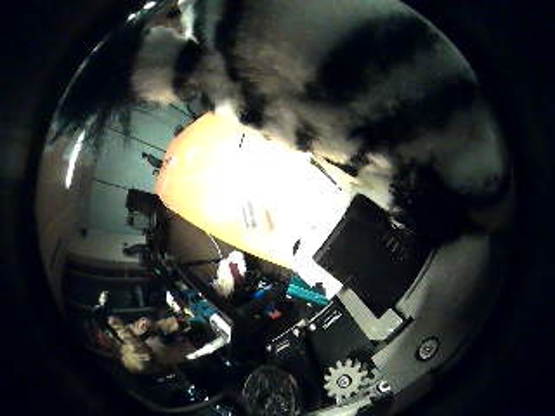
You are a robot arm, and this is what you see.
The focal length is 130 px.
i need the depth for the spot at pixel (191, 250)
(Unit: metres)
roughly 2.219 metres

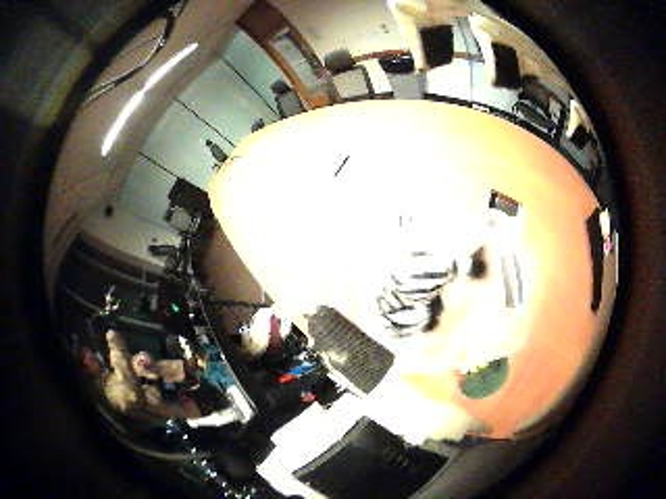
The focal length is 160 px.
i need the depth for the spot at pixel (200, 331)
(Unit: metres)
roughly 0.571 metres

